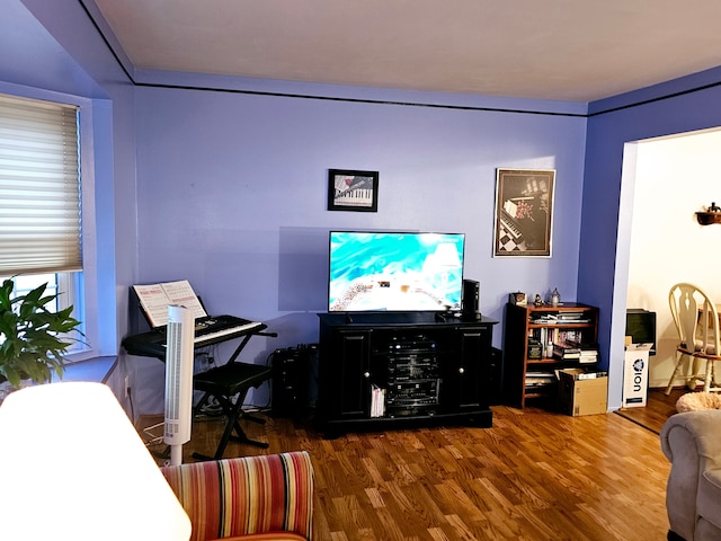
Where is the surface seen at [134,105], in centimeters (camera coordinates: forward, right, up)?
(396, -156, 114)

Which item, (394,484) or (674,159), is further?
(674,159)

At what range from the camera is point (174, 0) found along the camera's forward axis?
8.81 feet

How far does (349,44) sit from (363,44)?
0.08 metres

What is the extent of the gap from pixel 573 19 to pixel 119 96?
257 centimetres

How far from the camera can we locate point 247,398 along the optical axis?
14.2 feet

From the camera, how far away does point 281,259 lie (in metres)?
4.31

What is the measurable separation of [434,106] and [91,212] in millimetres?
2625

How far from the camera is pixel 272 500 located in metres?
1.78

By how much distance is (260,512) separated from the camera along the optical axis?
1.77 metres

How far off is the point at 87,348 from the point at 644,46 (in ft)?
11.6

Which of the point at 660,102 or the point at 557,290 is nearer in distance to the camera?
the point at 660,102

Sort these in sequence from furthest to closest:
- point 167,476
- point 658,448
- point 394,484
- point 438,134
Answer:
point 438,134
point 658,448
point 394,484
point 167,476

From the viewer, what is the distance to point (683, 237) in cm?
518

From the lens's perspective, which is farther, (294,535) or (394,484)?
(394,484)

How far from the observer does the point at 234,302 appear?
427 cm

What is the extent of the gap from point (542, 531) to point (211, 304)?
8.74 feet

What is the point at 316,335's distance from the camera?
14.6 ft

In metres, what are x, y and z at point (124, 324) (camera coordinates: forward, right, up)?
(3.61, -1.48, -0.34)

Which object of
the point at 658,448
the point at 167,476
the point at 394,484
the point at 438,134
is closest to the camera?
the point at 167,476

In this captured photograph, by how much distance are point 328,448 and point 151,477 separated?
2858mm

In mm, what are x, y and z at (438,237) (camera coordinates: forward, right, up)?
(4156, 567, 241)

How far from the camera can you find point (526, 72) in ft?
12.5
